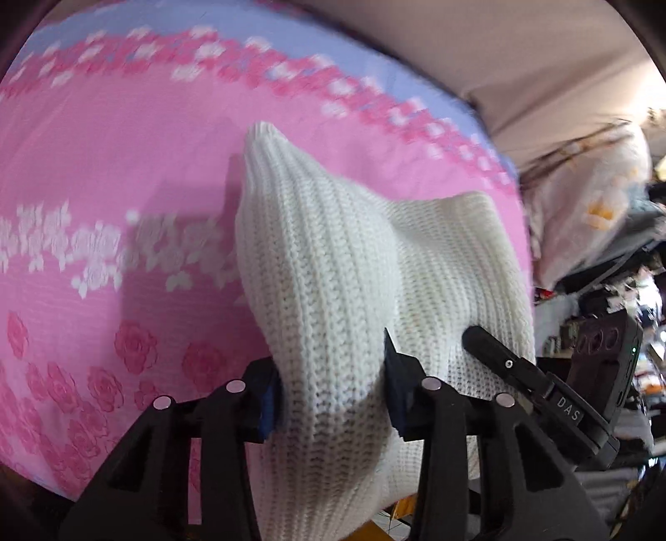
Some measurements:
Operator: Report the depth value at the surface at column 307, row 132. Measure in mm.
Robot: Close to 242 millimetres.
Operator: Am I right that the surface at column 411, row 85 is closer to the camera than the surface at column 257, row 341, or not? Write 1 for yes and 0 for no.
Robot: 0
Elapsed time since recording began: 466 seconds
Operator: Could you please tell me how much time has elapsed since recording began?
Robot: 466 seconds
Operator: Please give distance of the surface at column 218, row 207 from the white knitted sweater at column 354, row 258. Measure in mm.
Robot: I get 139 millimetres.
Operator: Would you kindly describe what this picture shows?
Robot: Black grippers hold a white knitted garment over a pink surface with a floral pattern, with a cluttered area off to the right.
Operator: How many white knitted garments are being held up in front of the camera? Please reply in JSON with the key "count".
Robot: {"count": 1}
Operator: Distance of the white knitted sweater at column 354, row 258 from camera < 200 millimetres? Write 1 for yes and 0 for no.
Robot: 1
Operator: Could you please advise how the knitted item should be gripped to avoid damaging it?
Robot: Gently, without snagging the knit.
